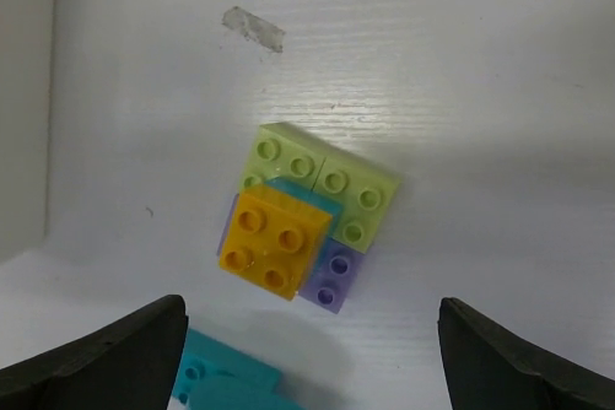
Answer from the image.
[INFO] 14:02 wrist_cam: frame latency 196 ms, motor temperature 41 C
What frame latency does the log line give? 196 ms
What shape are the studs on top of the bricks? The studs are round, like short cylinders.
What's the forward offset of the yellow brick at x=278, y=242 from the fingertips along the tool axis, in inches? About 1.1 inches
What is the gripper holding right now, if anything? Nothing
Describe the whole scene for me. A small stack of toy building bricks in yellow-orange, teal, lime green and purple sits on a white surface. More teal bricks are partly visible at the bottom, between two black gripper fingers. There is a small greyish patch on the surface near the top and a white object at the left edge.
